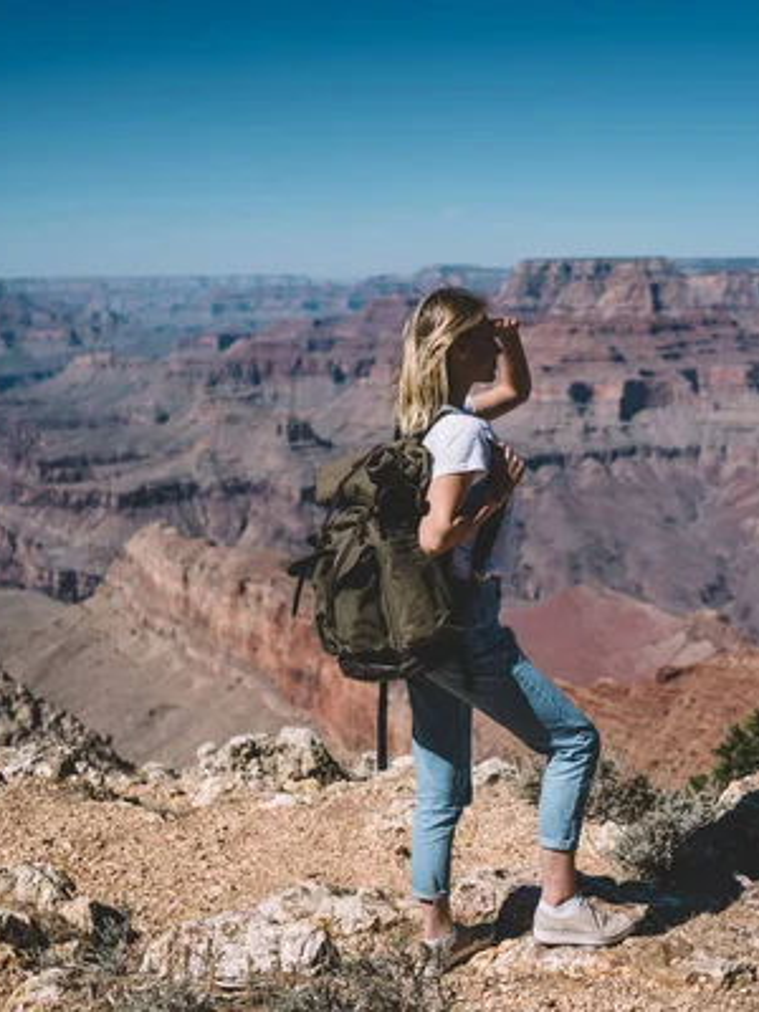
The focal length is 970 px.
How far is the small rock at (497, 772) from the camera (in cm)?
704.7
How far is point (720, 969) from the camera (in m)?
3.41
